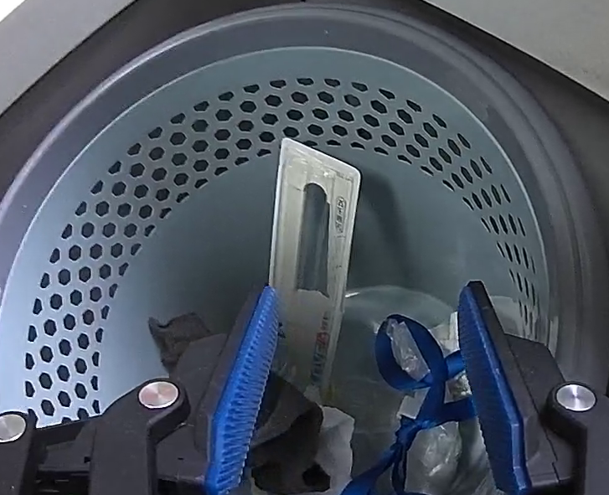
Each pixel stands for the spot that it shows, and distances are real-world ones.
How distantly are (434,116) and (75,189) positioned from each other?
184mm

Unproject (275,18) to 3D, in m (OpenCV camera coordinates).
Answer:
(-0.015, -0.099, 0.209)

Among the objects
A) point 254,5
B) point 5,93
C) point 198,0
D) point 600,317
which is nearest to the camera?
point 600,317

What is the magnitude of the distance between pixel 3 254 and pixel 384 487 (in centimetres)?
24.7

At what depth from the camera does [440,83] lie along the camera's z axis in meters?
0.178

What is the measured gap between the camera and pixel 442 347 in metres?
0.332

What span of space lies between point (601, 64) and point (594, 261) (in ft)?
0.167

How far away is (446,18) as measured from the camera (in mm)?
167

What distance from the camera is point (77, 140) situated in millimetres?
242

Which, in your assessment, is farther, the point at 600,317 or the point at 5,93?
the point at 5,93

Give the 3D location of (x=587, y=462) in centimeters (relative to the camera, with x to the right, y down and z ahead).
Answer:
(3.9, 3.3, 6.2)

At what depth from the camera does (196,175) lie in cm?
29.3

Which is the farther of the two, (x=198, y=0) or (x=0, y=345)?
(x=198, y=0)

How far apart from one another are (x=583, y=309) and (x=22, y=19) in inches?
9.47

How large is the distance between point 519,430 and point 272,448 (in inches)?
8.98

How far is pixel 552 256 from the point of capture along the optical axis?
0.131 metres

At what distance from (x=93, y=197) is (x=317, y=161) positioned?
124 millimetres

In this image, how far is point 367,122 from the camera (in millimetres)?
245

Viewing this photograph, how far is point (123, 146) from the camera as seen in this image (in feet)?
0.850

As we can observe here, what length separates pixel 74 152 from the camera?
0.802 ft

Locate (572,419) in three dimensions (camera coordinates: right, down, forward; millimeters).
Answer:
(41, 28, 70)

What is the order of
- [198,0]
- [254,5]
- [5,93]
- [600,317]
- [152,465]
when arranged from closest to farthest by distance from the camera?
[152,465] → [600,317] → [5,93] → [198,0] → [254,5]

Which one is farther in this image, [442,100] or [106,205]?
[106,205]
